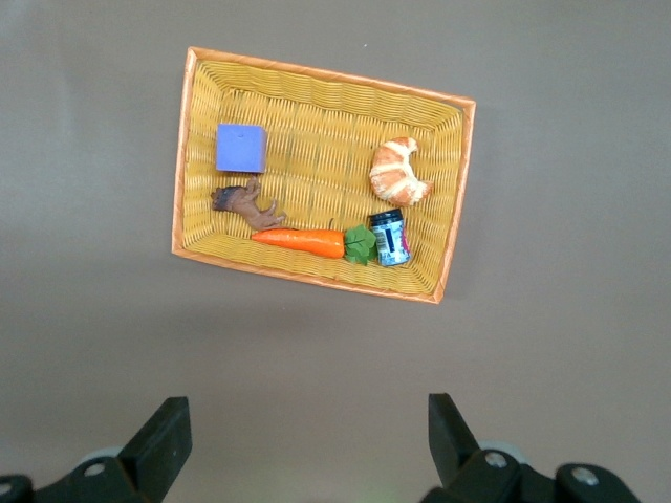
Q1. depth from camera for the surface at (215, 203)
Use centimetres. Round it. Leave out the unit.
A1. 60

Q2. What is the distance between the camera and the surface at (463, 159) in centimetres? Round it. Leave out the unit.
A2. 55

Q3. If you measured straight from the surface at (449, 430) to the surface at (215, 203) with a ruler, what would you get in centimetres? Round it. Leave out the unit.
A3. 54

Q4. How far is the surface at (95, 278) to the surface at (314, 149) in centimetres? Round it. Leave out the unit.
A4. 40

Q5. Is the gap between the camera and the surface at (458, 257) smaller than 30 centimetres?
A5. Nope

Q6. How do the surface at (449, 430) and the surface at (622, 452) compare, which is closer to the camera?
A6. surface at (449, 430)

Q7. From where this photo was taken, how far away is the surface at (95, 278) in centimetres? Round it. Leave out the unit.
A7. 63

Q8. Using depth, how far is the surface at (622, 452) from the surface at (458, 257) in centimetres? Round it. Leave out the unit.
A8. 43

